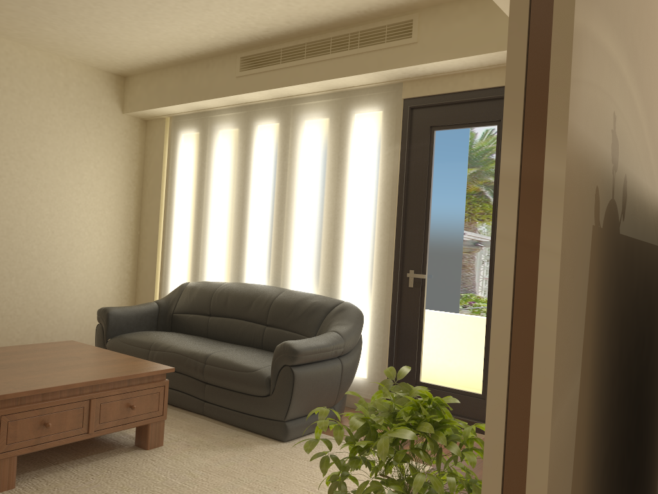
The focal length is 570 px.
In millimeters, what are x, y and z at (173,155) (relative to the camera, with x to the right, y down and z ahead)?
(-1662, -970, 6078)

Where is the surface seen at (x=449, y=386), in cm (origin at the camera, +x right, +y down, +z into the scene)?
(88, 102, 416)

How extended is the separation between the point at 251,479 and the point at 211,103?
3657 mm

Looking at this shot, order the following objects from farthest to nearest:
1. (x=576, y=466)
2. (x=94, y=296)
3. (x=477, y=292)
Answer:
(x=94, y=296) > (x=477, y=292) > (x=576, y=466)

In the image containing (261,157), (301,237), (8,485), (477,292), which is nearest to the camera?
(8,485)

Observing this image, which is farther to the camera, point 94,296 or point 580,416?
point 94,296

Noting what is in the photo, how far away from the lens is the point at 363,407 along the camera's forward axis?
1.43 metres

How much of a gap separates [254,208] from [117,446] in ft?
8.26

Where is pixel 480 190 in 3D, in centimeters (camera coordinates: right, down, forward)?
(109, -40, 408)

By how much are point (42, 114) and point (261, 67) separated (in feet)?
7.18

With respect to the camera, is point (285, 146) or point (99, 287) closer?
point (285, 146)

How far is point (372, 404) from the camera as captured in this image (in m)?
1.50

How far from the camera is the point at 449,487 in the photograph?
1241 millimetres

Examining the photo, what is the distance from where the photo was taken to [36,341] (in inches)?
219

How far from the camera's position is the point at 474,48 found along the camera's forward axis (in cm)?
378

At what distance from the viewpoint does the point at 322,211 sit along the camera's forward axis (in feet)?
15.9

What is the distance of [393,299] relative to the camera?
441 centimetres

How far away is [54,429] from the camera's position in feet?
9.61

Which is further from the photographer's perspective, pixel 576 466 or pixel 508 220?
pixel 576 466

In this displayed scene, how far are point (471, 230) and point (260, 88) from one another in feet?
7.26

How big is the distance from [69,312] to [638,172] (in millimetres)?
5591

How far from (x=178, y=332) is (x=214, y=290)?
0.49 m

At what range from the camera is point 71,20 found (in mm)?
4639
